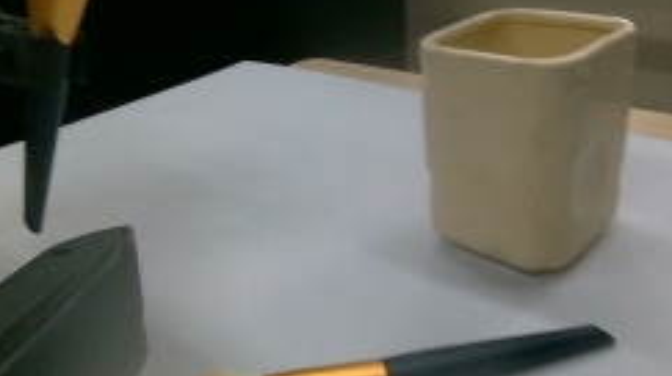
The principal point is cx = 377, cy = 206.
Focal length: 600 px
Could you estimate the x, y, z coordinates of the cup relative to the camera? I'd like them in m, and the axes are x right, y forward, z up.
=> [0.060, 0.242, 0.056]
